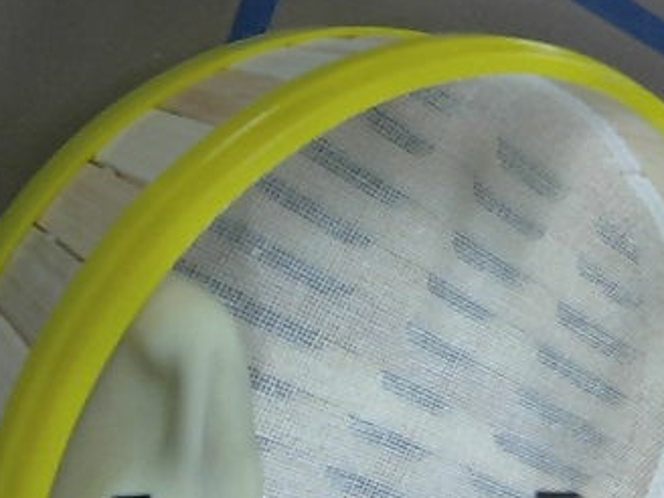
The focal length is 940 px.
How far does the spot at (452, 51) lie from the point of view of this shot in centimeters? 19.0 cm, roughly.
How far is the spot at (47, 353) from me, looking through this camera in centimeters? It's about 16.3 cm away.
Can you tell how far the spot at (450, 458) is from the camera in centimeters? 27.4 cm from the camera.
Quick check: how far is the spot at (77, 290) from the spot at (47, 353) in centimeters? It's about 1.2 cm.
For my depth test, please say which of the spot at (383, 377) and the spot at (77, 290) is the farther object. It would be the spot at (383, 377).
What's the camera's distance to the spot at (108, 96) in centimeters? Somewhere near 21.3 cm.
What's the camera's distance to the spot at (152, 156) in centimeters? The depth is 18.2 cm.
